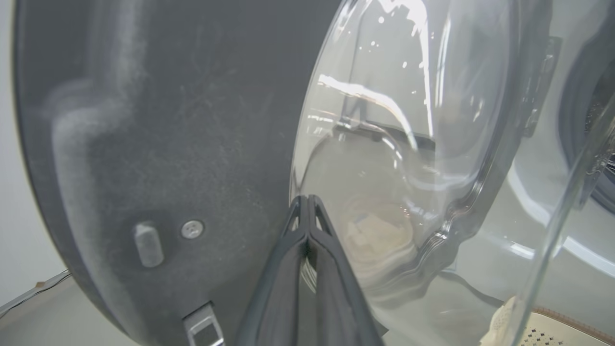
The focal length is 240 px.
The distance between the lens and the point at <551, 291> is 36 cm.
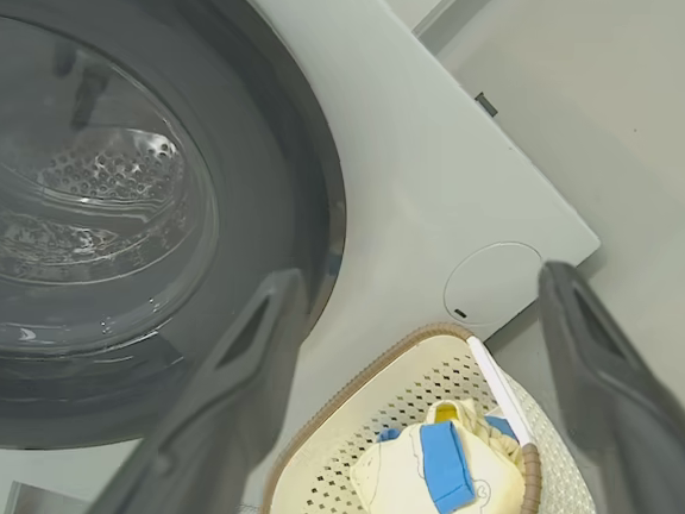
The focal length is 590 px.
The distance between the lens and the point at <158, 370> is 54 cm.
